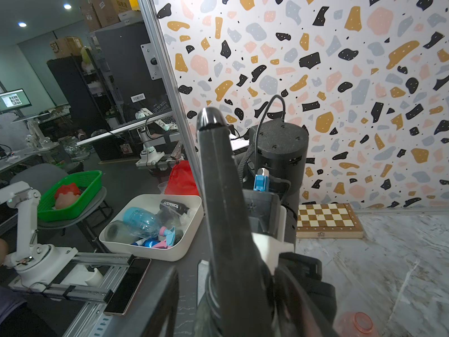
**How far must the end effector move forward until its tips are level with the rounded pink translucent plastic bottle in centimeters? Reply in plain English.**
I'd say 12.0 centimetres.

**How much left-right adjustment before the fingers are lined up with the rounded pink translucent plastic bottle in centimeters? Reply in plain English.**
That's 22.2 centimetres to the right.

